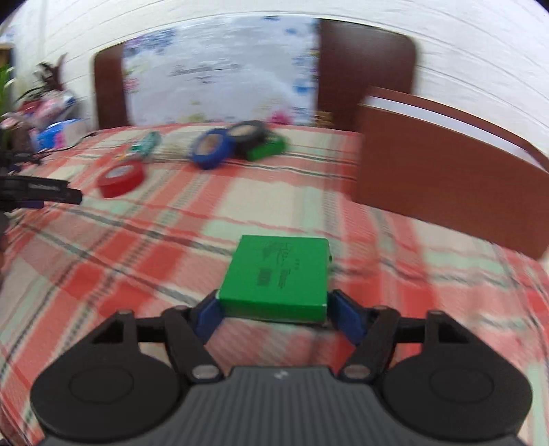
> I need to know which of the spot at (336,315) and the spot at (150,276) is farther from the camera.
The spot at (150,276), by depth.
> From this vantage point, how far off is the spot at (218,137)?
Around 30.2 cm.
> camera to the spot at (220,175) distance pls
Depth: 29.2 cm.
